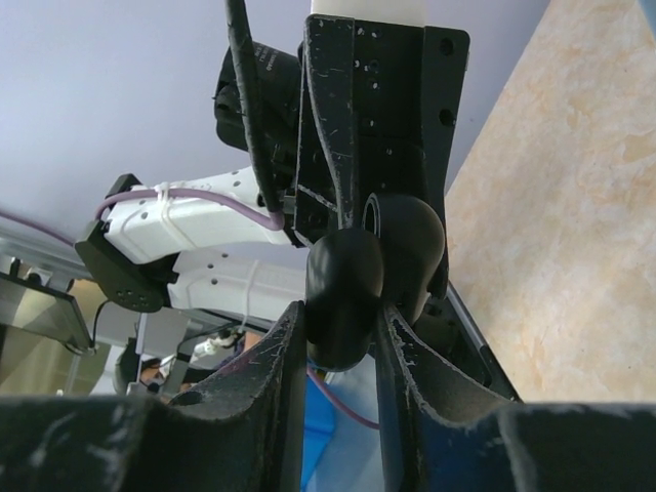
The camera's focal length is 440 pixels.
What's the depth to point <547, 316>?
40.8 cm
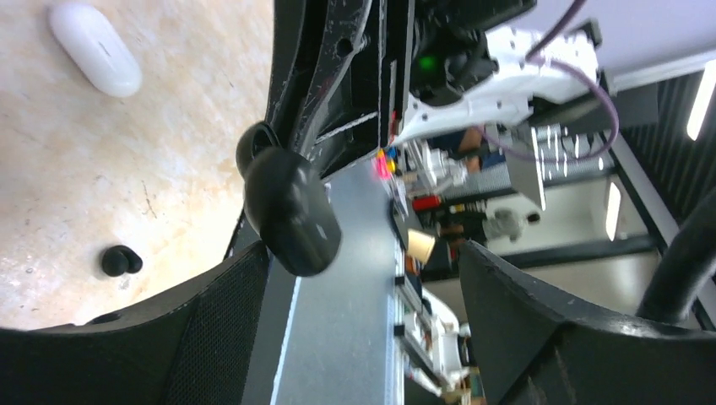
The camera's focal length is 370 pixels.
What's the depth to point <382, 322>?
74.4 cm
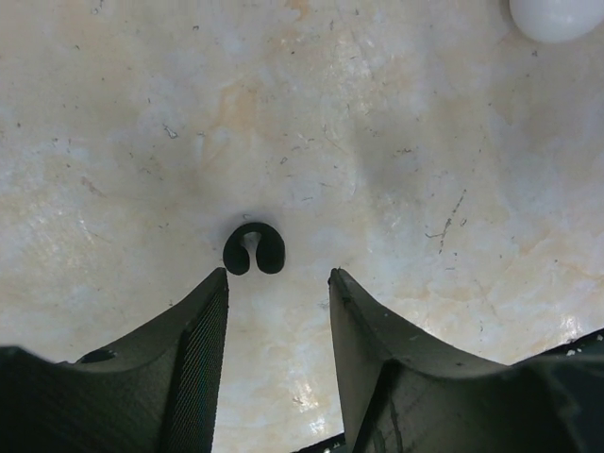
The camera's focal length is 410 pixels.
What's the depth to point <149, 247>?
17.2 cm
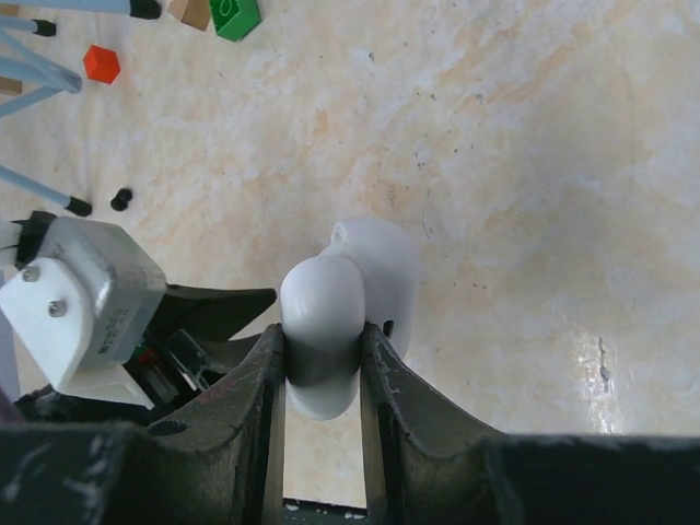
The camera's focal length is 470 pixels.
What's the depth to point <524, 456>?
3.5 cm
